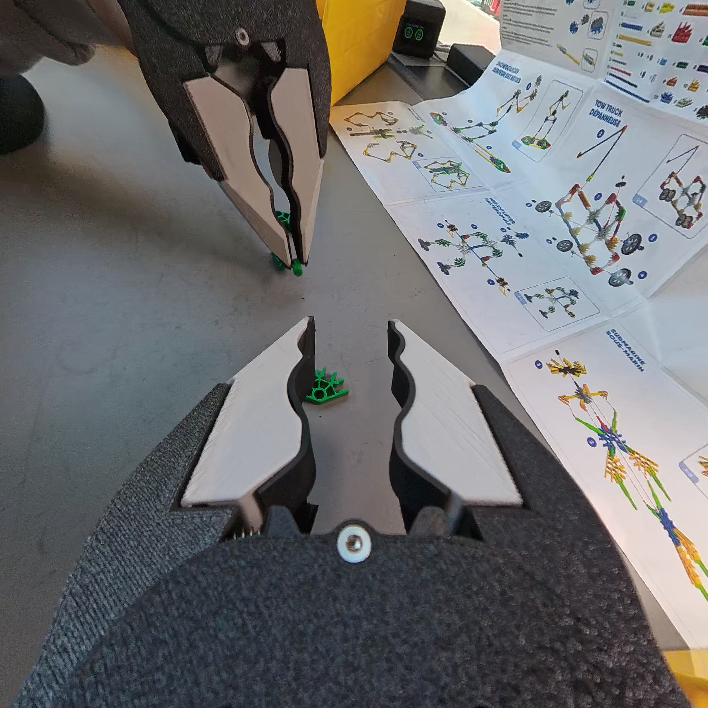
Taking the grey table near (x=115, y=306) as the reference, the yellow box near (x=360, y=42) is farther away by 0.158 m.
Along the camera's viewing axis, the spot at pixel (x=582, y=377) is 0.233 m out.
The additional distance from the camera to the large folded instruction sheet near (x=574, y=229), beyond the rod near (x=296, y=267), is 0.106 m.
